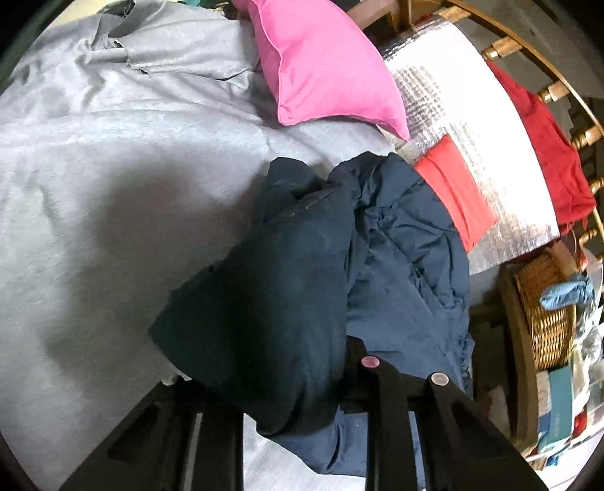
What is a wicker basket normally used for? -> Storing or carrying items.
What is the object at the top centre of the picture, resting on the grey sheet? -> It is a pink pillow.
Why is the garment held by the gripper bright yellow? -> The garment held by the gripper is not yellow; it is dark navy blue.
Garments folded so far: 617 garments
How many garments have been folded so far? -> 617 garments.
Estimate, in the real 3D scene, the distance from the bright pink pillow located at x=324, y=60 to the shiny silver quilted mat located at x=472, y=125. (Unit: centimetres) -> 71.4
